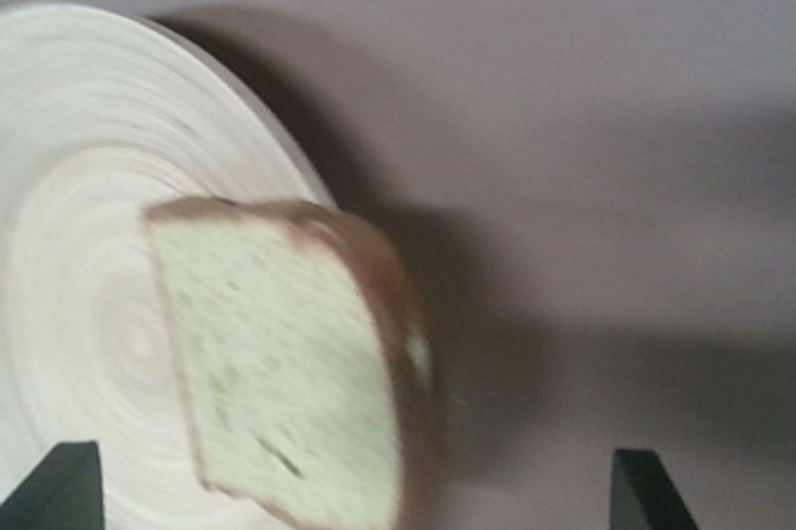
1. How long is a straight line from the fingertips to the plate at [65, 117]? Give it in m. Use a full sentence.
The separation between the fingertips and the plate at [65, 117] measures 0.259 metres.
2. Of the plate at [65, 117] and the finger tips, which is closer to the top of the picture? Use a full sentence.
The plate at [65, 117] is closer to the top edge than the finger tips.
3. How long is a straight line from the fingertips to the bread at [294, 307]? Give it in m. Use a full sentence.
The separation between the fingertips and the bread at [294, 307] measures 0.114 metres.
